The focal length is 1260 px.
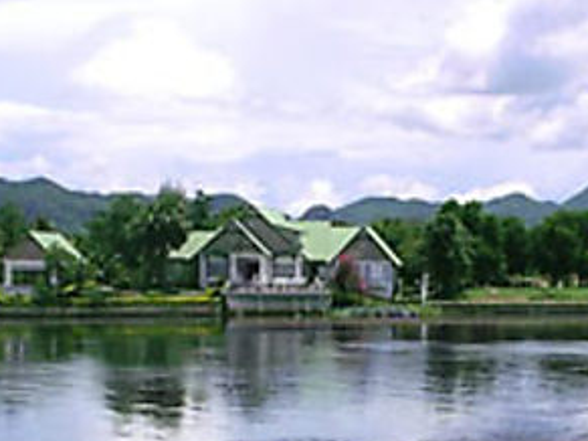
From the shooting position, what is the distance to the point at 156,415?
34355mm

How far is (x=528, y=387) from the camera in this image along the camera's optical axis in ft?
138

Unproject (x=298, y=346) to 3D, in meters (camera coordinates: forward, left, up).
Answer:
(65.07, -0.21, -6.49)

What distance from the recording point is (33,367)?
165ft

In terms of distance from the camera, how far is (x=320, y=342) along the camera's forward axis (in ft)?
226

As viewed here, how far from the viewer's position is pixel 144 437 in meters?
30.0

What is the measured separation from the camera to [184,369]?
50.2 meters

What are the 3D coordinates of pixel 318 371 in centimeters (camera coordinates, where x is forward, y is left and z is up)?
(4998, -95, -596)

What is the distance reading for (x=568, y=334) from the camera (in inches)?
3031

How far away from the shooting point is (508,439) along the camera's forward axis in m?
29.2

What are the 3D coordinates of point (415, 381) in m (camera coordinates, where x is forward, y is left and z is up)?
(44.65, -4.30, -5.72)

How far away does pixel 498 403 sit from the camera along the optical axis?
37.1 meters
